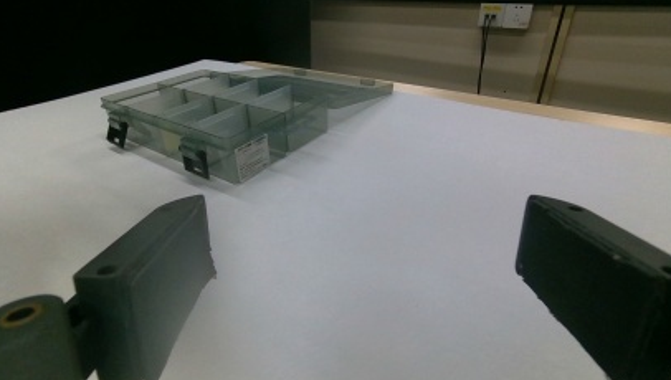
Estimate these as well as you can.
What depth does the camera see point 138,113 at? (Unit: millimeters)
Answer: Its depth is about 313 mm.
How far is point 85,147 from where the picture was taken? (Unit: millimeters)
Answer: It's roughly 352 mm from the lens.
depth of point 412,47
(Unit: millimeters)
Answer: 1520 mm, roughly.
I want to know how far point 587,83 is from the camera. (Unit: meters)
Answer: Estimated at 1.261 m.
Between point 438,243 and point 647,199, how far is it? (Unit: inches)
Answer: About 6.2 in.
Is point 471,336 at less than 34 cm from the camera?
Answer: yes
